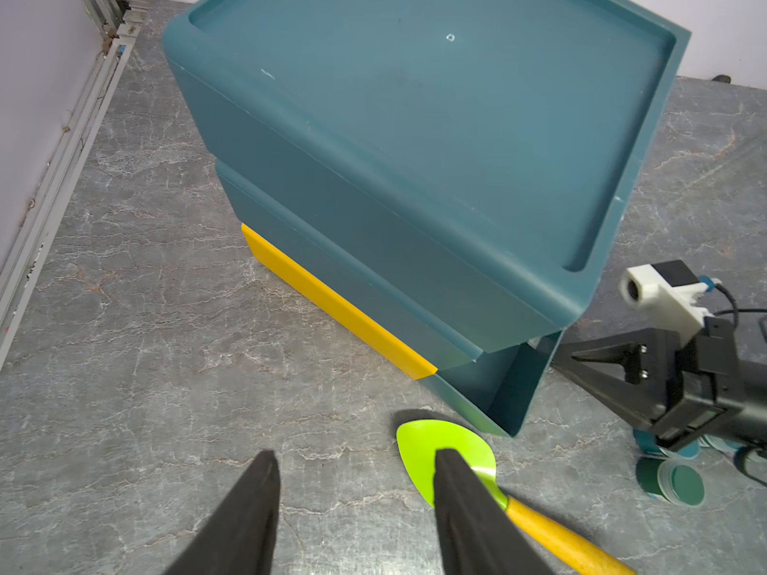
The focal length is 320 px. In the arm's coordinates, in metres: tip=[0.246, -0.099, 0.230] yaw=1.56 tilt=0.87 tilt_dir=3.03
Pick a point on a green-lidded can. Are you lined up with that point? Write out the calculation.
Green-lidded can: pixel (670, 480)
Going straight down, the gripper lands at: (324, 439)
Gap right in the image: about 0.303 m
Gap up in the image: about -0.032 m
Image right, in the arm's axes = (cos(yaw), sin(yaw)) = (cos(1.56), sin(1.56)) = (0.011, 1.000)
Image up, in the arm's axes = (-sin(yaw), cos(yaw)) = (-1.000, 0.011)
Move = gap right * image right + gap up * image up = 0.303 * (0.011, 1.000) + (-0.032) * (-1.000, 0.011) = (0.035, 0.303) m
Target = tip + move = (0.246, -0.099) + (0.035, 0.303) = (0.281, 0.204) m
Length of the move = sqrt(0.035^2 + 0.303^2) = 0.305 m
Lined up (within 0.02 m)? 0.305 >= 0.02, so no
